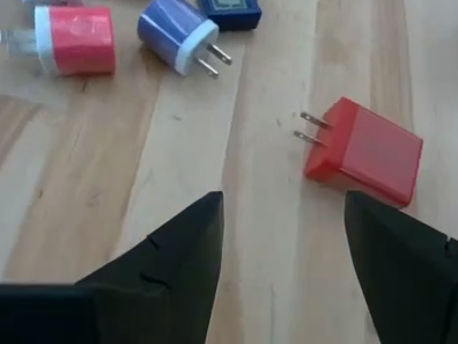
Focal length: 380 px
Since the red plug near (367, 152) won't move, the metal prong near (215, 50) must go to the right in the image to meet it.
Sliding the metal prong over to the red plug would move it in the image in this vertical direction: down.
